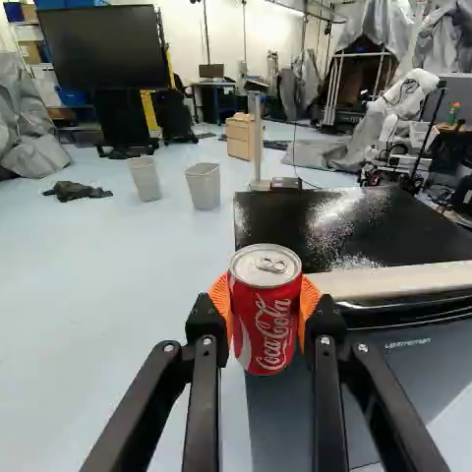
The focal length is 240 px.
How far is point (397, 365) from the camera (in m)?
0.373
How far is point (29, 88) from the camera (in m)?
2.763
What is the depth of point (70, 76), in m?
3.071
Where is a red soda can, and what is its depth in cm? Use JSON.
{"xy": [266, 328], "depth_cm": 19.0}
